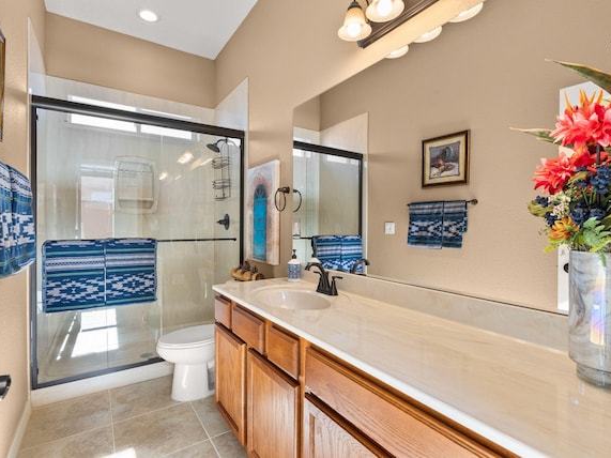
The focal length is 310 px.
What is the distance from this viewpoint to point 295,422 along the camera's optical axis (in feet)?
3.73

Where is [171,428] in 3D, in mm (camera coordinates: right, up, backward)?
(-808, -1205, -1876)

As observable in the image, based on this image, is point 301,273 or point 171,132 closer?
point 301,273

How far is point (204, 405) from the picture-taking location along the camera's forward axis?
2.12m

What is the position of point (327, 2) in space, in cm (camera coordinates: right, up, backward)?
(13, 129, -177)

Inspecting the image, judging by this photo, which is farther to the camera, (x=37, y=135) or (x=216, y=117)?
(x=216, y=117)

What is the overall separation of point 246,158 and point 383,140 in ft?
5.14

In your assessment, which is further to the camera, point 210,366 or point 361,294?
point 210,366

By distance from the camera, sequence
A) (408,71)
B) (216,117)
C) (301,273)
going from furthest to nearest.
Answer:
1. (216,117)
2. (301,273)
3. (408,71)

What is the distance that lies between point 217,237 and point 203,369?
46.9 inches

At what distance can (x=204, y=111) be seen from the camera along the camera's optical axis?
132 inches

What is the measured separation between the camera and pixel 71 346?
7.92 feet

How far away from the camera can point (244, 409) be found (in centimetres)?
153

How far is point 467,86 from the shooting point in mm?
1108

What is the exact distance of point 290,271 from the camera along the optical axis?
202cm

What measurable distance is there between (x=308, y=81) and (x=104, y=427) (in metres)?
2.46

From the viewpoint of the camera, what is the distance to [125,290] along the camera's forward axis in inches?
93.7

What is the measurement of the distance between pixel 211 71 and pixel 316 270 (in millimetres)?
2636

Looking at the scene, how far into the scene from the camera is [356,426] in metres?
0.89

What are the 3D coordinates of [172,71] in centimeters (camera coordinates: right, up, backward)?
(-134, 160, -314)

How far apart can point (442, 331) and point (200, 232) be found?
239 cm

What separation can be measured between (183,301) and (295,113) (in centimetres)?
201

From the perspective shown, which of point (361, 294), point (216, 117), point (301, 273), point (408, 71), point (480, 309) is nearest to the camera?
point (480, 309)
